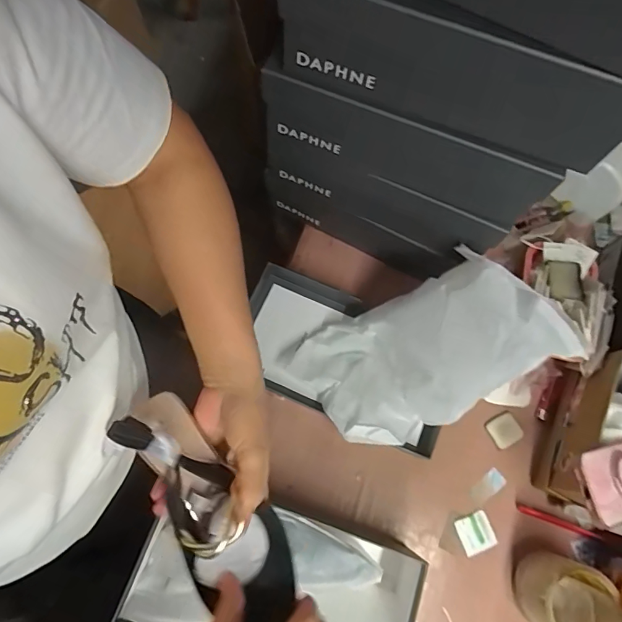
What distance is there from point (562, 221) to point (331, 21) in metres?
0.49

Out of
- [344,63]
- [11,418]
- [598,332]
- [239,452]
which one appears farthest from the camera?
[598,332]

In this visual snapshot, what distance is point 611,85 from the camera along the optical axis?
12.67 inches

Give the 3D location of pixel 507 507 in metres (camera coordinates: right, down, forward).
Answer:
(0.256, 0.256, 0.577)

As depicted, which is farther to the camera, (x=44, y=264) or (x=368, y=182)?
(x=368, y=182)

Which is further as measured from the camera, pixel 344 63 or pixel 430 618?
pixel 430 618

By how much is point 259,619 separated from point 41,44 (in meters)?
0.39

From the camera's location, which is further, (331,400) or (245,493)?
(331,400)

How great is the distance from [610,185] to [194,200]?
0.58 m

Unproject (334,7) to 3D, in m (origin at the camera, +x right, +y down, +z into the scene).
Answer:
(0.018, -0.234, 0.341)

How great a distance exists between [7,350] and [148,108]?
174 mm

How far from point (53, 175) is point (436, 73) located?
0.30m

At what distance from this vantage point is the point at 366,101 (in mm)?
411

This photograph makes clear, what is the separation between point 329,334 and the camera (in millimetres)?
614

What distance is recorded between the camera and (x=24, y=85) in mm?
215

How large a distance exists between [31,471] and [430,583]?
1.567ft

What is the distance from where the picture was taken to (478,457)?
0.59 m

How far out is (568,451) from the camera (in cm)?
55.6

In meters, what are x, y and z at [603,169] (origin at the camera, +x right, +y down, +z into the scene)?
(0.399, -0.193, 0.605)

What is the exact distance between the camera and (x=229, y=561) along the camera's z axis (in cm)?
34.0

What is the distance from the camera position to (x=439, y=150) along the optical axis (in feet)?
1.42

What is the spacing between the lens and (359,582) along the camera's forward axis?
46.8cm

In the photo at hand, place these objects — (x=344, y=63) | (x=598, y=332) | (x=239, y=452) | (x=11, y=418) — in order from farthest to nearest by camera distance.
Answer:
1. (x=598, y=332)
2. (x=344, y=63)
3. (x=239, y=452)
4. (x=11, y=418)
